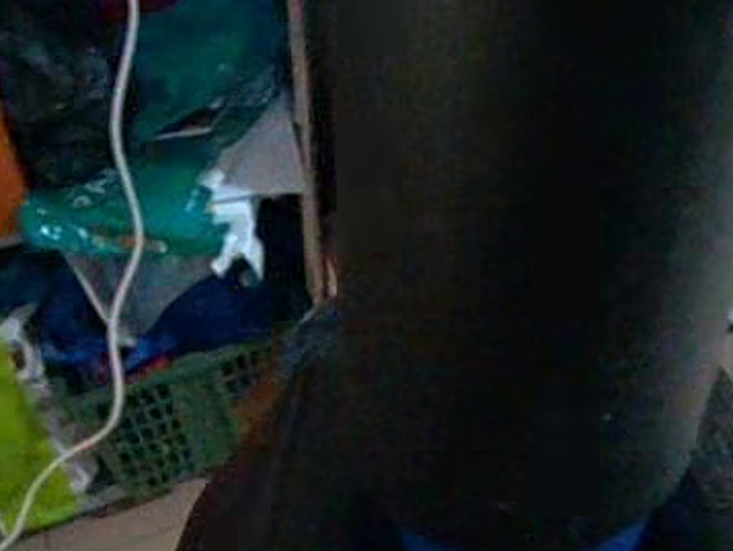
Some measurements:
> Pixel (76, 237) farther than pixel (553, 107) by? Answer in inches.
Approx. 28.1 in
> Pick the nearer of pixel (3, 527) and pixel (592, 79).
Pixel (592, 79)
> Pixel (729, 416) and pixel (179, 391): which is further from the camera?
Pixel (179, 391)
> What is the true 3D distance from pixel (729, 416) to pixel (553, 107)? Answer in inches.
Approx. 1.4 in
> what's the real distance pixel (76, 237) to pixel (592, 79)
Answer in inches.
Approx. 30.1 in
